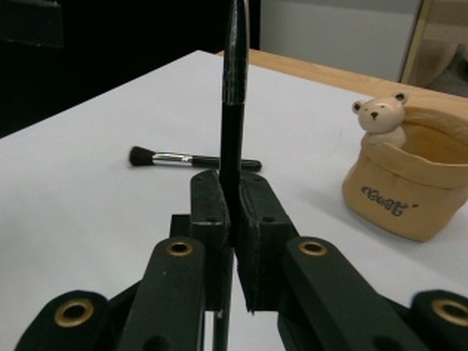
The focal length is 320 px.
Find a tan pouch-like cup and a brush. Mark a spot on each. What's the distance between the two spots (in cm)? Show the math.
Tan pouch-like cup: at (409, 182), depth ~ 21.6 cm
Brush: at (142, 157), depth ~ 36.0 cm
Difference across the image ~ 20.5 cm
Depth difference = 36.0 - 21.6 = 14.4 cm
Distance = sqrt(difference across the image**2 + depth difference**2) = sqrt(20.5**2 + 14.4**2) = 25.1 cm
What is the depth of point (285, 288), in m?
0.08
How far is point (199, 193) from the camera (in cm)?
9.6
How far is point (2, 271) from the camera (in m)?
0.28
